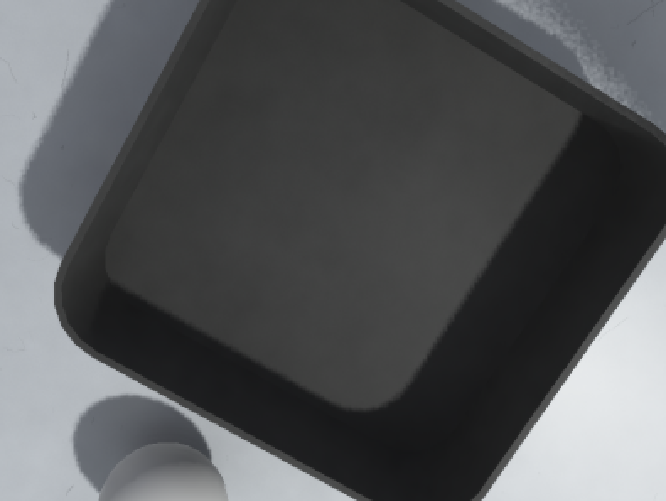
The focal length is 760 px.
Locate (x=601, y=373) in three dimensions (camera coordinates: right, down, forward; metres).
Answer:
(0.145, 0.067, 0.418)

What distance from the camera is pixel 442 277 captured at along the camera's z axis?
40.2cm

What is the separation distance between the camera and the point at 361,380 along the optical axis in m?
0.415

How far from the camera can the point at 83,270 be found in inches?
14.32

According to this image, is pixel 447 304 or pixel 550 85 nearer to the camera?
pixel 550 85

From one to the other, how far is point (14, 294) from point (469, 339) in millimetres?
245

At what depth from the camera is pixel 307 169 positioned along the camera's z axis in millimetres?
389

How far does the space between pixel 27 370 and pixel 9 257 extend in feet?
0.209

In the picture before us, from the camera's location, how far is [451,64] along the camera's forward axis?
377 mm

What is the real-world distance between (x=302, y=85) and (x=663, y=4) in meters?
0.181

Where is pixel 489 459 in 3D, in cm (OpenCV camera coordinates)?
(7.4, 9.9, 36.5)

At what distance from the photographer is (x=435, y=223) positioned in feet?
1.297

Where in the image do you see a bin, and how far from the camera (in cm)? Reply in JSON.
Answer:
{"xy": [365, 225], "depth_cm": 39.5}

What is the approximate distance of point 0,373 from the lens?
0.417 m

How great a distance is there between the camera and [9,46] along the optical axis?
37.7 centimetres

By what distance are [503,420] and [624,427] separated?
0.311ft
